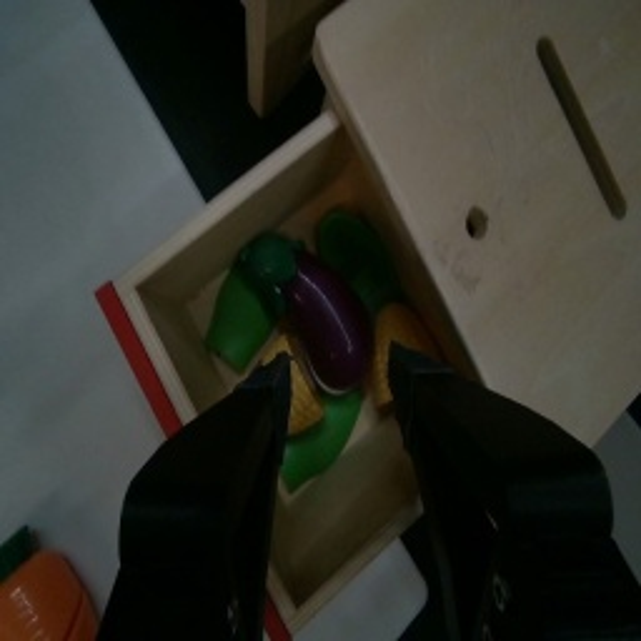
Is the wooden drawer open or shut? The wooden drawer is open.
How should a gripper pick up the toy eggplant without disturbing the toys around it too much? Grip it gently across its sides and lift it straight up.
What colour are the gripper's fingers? The gripper's fingers are black.
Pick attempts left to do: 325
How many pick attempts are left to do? There are 325 pick attempts left to do.
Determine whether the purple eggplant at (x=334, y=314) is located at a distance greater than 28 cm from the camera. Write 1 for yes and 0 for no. 0
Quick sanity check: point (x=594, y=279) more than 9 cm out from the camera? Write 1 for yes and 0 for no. 1
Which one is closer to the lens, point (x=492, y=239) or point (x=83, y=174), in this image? Point (x=492, y=239)
